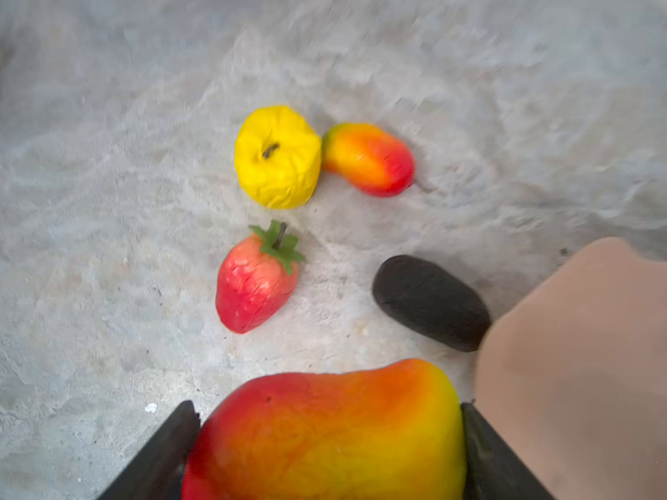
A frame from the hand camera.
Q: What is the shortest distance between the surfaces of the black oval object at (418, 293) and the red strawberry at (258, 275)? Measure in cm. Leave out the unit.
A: 5.6
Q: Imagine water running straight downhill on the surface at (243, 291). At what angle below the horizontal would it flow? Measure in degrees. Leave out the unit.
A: 29
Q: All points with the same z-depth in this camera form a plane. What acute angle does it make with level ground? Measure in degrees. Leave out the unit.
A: 10
